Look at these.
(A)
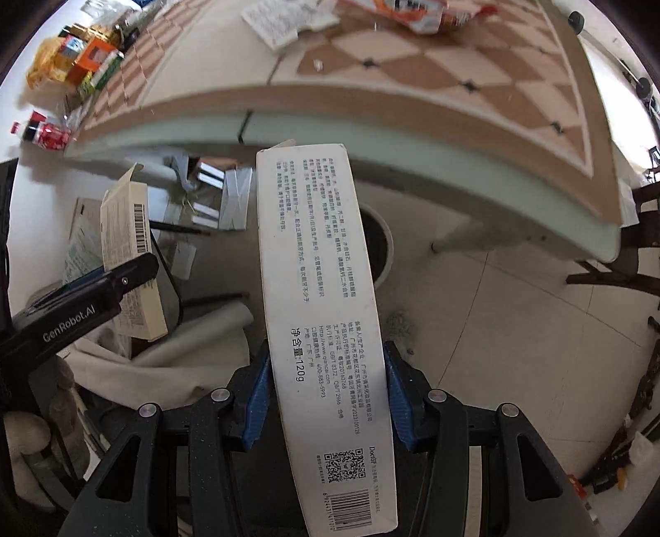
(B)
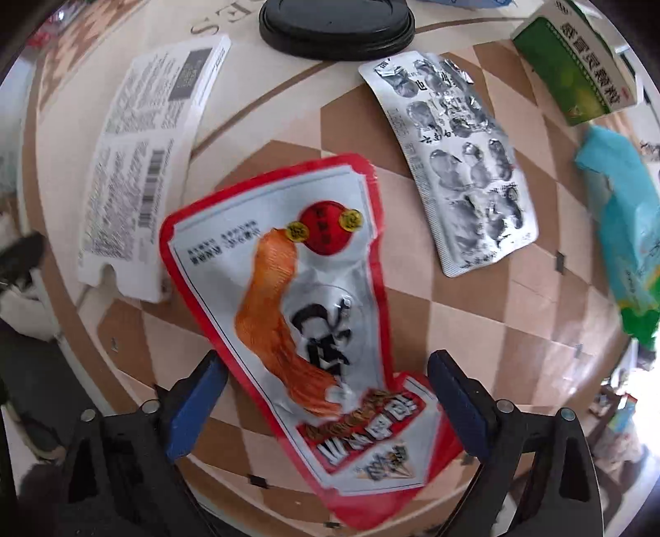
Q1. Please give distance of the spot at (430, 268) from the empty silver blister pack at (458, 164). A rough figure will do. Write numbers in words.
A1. Five centimetres

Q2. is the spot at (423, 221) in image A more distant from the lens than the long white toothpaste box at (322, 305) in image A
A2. Yes

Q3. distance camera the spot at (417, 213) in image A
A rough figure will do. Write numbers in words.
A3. Eighty-four centimetres

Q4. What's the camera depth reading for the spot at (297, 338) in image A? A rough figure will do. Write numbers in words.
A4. Ten centimetres

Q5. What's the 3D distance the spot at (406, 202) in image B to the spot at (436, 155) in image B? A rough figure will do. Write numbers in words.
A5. Three centimetres

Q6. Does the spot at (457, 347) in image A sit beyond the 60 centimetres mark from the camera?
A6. Yes

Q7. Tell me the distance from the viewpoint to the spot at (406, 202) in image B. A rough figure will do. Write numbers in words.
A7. Eleven centimetres

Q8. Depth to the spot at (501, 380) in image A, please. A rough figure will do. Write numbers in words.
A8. Seventy-four centimetres

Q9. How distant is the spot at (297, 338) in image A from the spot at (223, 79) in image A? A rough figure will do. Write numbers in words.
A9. Twenty-six centimetres

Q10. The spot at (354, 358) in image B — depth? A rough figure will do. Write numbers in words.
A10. Eleven centimetres

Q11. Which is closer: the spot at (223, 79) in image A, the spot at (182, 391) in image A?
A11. The spot at (223, 79) in image A

